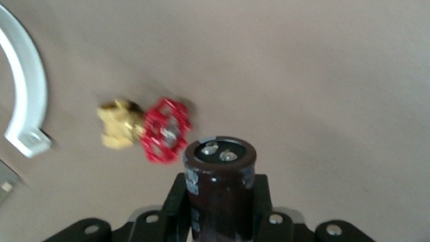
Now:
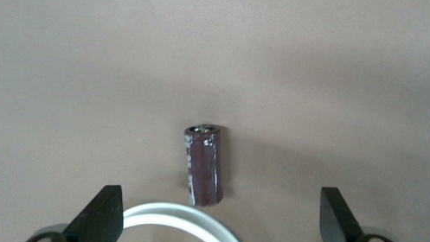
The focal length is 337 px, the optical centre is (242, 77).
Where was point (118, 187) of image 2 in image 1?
on the gripper
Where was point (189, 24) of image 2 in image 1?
out of view
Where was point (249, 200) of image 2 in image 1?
[51, 6]
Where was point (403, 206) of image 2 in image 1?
[197, 50]
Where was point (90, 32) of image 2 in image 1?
out of view
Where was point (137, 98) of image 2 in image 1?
out of view
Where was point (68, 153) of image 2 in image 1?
out of view
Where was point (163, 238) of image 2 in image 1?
out of view
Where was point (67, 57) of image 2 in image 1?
out of view
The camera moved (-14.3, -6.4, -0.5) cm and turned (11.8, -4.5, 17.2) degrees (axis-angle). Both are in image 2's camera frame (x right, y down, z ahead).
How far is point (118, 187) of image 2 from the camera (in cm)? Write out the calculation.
Same point in image 1: it moves with the camera, so can't triangulate
Depth by eye ~ 14.8 cm
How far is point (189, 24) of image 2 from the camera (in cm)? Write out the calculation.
Same point in image 1: out of view, so can't triangulate
Depth by eye ~ 28.1 cm
